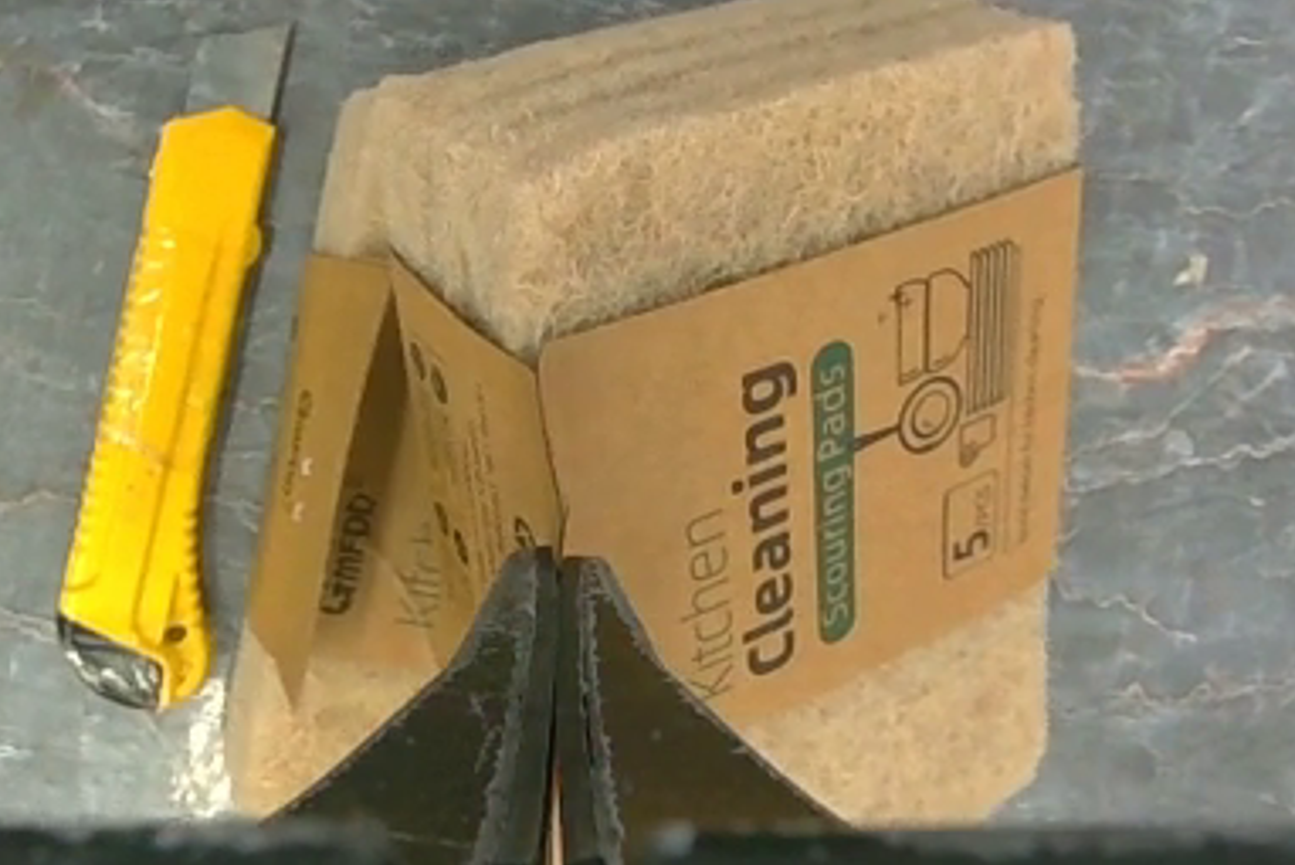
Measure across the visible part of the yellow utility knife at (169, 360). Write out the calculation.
Physical size ~ 14.5 cm
Edge pixels: (126, 702), (210, 39)
Size in the image = sqrt((210 - 126)**2 + (702 - 39)**2) = 668 px
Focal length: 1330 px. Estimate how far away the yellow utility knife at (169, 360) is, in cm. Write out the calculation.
Depth = focal length * physical size / size in the image = 1330 * 14.5 / 668 = 28.9 cm
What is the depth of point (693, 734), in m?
0.093
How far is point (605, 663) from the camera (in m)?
0.108
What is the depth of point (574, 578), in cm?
13.4
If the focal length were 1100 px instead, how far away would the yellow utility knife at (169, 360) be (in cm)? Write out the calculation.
Depth = focal length * physical size / size in the image = 1100 * 14.5 / 668 = 23.9 cm
